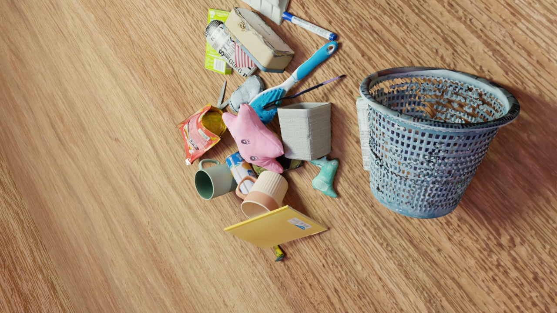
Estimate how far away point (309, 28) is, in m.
0.84
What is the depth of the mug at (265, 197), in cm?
96.6
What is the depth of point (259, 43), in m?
0.88
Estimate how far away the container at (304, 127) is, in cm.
87.1
